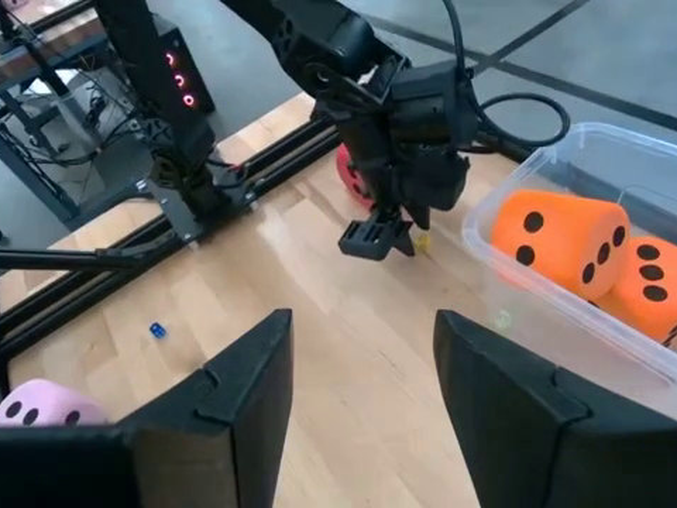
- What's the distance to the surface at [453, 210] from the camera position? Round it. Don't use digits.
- Sixty centimetres
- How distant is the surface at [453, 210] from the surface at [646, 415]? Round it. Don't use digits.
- Fifty-five centimetres
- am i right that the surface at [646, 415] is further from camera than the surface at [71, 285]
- No
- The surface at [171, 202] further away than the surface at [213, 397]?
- Yes
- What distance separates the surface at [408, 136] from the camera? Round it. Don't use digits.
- Forty-two centimetres
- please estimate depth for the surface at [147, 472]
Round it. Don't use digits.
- Four centimetres
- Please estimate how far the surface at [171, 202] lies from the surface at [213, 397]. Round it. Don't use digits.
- Sixty-seven centimetres
